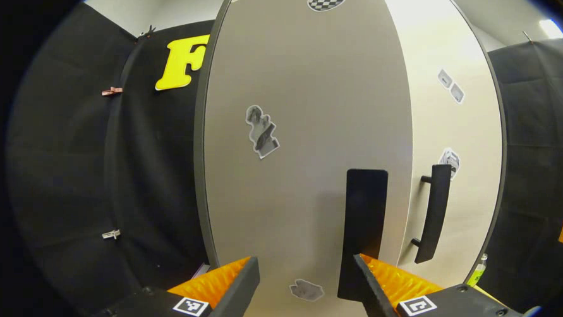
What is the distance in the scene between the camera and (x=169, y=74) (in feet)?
2.554

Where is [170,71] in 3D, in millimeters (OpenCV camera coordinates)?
(-546, -470, 779)

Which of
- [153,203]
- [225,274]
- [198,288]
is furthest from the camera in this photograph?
[153,203]

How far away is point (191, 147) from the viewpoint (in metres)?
0.798

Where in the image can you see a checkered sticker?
(326, 0)

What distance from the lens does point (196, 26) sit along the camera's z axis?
80.0 centimetres

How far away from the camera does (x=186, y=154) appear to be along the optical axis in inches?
31.31

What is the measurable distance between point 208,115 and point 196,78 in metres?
0.693

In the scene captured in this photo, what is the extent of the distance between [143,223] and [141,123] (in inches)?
20.04

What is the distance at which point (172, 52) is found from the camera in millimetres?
780

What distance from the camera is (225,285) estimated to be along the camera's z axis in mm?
94

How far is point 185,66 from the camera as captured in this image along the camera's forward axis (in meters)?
0.789

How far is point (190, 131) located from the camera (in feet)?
2.612

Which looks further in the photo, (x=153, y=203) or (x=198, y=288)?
(x=153, y=203)

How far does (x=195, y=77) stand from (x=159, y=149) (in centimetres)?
39.3

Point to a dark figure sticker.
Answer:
[261,130]

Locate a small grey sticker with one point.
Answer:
(307, 290)

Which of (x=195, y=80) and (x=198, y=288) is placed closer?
(x=198, y=288)

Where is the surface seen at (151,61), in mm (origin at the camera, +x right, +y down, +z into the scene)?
(-682, -557, 761)

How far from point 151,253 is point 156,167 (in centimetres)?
47.5
